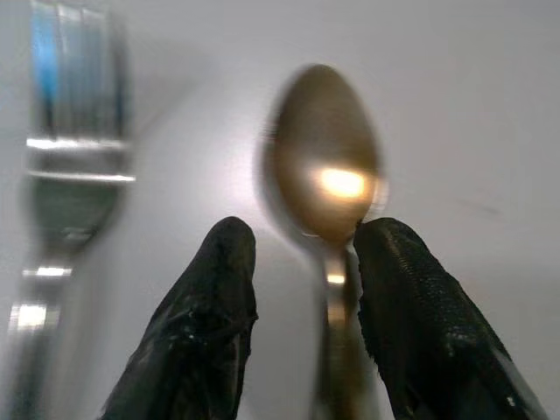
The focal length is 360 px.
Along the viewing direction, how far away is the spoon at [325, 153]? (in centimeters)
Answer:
11
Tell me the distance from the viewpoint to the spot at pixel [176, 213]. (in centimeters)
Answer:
11
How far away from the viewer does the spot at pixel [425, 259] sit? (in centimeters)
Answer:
7
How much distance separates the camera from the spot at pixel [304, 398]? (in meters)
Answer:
0.09
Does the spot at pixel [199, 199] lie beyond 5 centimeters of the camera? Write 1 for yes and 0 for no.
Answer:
1
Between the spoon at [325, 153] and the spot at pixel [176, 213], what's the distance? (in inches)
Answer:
2
